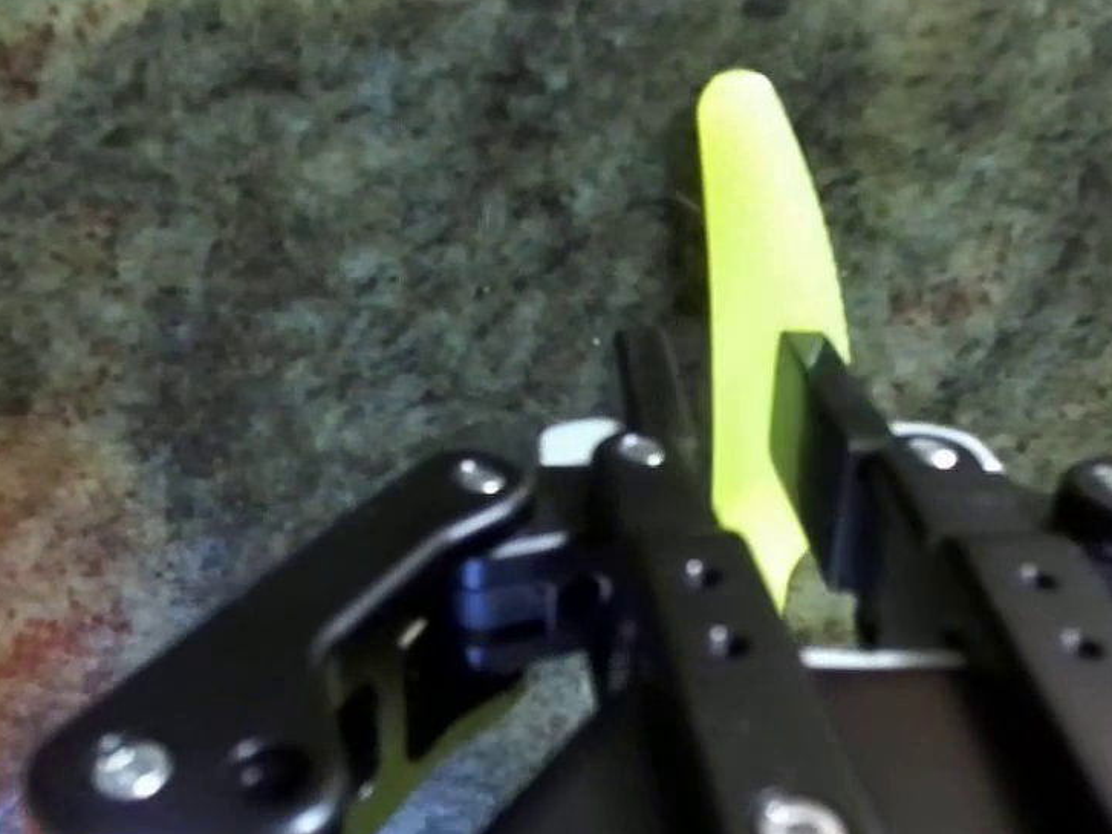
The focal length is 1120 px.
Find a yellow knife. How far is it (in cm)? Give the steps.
Position in the image: (768, 257)
Edge pixels: (708, 341), (847, 335)
Size in pixels = √((847 - 708)² + (341 - 335)²) = 139 px
Real size ≈ 2.1 cm
Depth = focal length × real size / size in pixels = 1120 × 2.1 / 139 = 16.9 cm
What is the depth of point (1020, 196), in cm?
17.6
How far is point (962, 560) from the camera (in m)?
0.10
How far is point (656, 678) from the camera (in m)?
0.09
